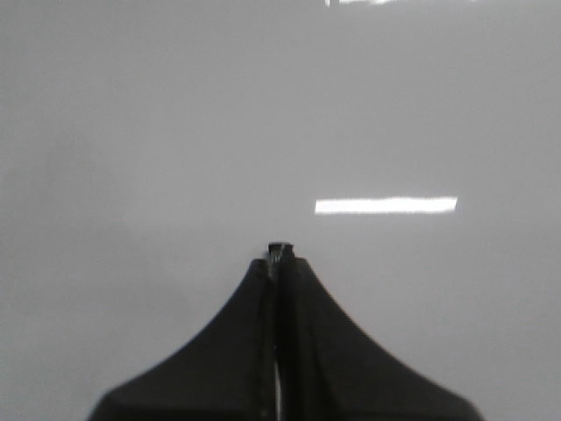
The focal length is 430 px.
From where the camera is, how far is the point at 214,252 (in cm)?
41.7

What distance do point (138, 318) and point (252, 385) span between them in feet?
1.277

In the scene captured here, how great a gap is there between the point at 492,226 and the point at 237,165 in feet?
0.832

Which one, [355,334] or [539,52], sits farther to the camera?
[539,52]

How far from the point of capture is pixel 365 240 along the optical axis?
0.417m

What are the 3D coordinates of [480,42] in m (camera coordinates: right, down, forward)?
(0.194, -0.144, 0.421)

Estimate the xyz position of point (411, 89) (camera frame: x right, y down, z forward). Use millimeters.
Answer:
(127, -99, 420)

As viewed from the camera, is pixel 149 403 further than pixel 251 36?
No

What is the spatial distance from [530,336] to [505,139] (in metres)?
0.190

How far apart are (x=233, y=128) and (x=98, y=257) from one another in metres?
0.180

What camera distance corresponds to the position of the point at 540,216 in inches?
16.41

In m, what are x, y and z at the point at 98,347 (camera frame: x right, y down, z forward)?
(-0.175, 0.150, 0.414)

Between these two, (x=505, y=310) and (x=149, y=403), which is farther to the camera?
(x=505, y=310)

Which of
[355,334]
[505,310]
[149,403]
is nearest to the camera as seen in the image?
[149,403]

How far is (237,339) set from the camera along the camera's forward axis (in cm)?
7.8

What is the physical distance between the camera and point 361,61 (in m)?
0.420

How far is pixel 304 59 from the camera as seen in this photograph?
1.375 ft

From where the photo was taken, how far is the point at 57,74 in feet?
1.371

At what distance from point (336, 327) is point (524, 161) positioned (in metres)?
0.405

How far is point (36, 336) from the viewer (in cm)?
41.5

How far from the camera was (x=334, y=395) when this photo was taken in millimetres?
62

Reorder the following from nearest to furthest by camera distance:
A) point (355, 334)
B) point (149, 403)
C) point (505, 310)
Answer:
point (149, 403) < point (355, 334) < point (505, 310)

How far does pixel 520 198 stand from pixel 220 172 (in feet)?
0.954
